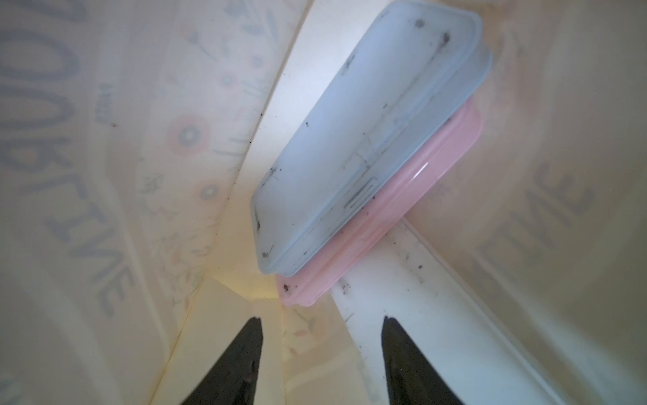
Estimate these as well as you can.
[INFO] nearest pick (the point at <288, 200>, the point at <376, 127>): point at <376, 127>
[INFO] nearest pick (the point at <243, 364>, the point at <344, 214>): point at <243, 364>
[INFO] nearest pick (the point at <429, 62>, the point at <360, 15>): point at <429, 62>
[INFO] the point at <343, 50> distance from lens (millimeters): 189
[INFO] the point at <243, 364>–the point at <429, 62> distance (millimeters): 161
